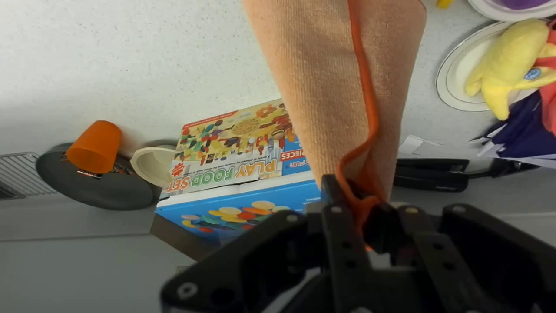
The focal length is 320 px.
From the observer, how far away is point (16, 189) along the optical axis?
2.789 feet

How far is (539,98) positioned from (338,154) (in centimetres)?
45.1

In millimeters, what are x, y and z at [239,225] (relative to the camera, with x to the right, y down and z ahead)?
(-65, 111, 519)

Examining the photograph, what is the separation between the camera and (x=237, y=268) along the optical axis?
94mm

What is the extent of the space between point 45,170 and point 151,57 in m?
0.444

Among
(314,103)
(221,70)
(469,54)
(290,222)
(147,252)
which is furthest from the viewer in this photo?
(147,252)

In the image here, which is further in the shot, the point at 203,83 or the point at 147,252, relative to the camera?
the point at 147,252

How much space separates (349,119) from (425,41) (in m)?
0.320

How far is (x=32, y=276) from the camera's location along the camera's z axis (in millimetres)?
783

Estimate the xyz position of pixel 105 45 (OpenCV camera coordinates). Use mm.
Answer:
(-259, -166, 476)

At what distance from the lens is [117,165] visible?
2.281 feet

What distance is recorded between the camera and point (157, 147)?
0.611 metres

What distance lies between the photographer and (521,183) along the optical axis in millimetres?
609

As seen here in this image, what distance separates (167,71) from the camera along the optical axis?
1.662 feet

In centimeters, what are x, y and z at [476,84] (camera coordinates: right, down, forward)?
(27.5, -10.0, 44.5)

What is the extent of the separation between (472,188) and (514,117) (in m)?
0.186

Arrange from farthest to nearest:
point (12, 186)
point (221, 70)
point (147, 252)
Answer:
point (12, 186), point (147, 252), point (221, 70)

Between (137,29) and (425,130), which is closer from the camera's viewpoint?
(137,29)

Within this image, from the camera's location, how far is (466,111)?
0.520m

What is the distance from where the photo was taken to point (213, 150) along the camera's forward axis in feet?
1.708

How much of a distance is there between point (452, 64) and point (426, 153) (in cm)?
20.9

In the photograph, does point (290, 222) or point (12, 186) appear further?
point (12, 186)

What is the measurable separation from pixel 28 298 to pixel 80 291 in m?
0.139
